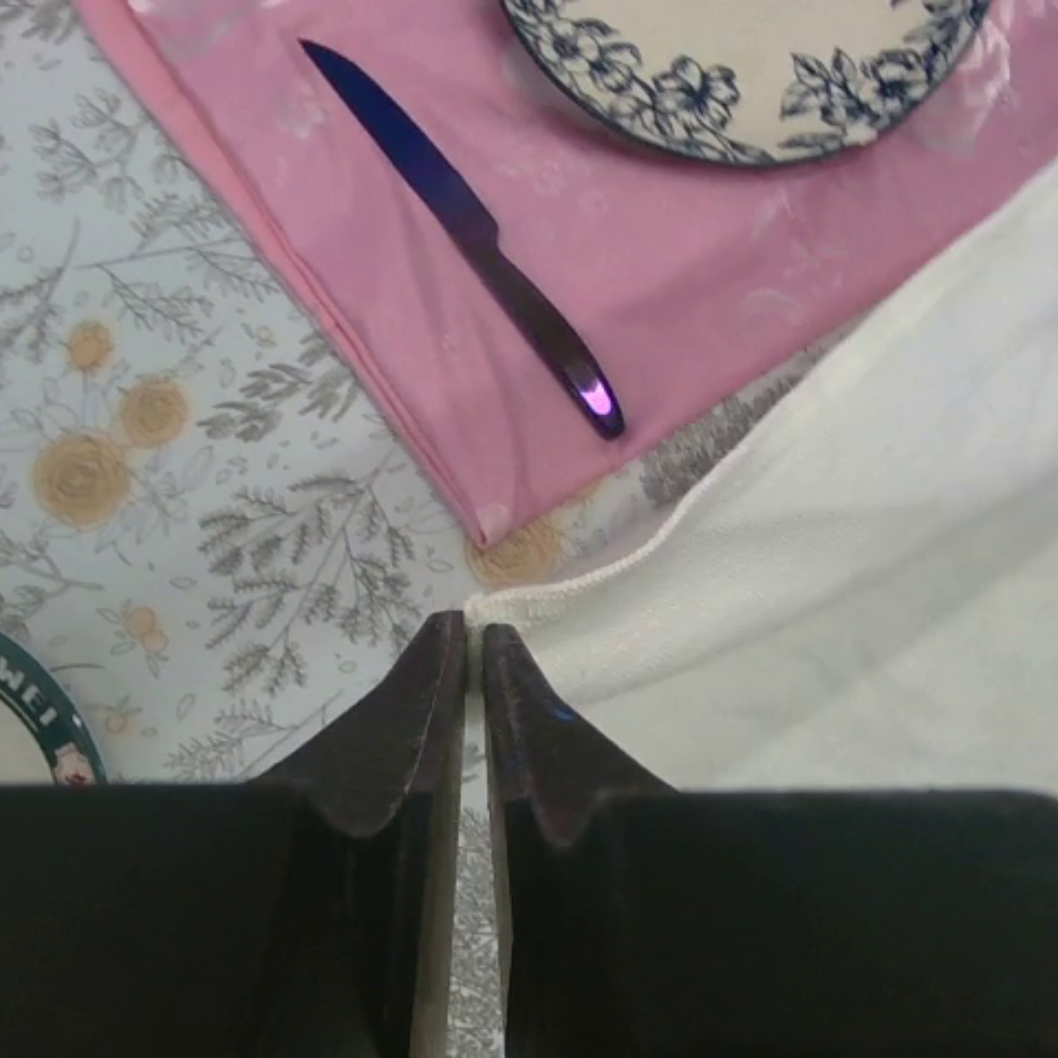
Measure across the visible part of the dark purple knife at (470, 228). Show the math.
Physical span ~ 19.9 cm
Endpoints: (337, 53), (622, 426)
Span in the image = sqrt((622 - 337)**2 + (426 - 53)**2) = 469 px
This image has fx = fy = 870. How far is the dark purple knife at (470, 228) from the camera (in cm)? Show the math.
Distance = focal length * physical span / span in the image = 870 * 19.9 / 469 = 36.9 cm
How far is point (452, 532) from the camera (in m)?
0.361
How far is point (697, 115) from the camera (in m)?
0.357
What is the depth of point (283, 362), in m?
0.362
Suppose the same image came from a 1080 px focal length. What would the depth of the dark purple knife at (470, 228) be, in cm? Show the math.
Distance = focal length * physical span / span in the image = 1080 * 19.9 / 469 = 45.8 cm
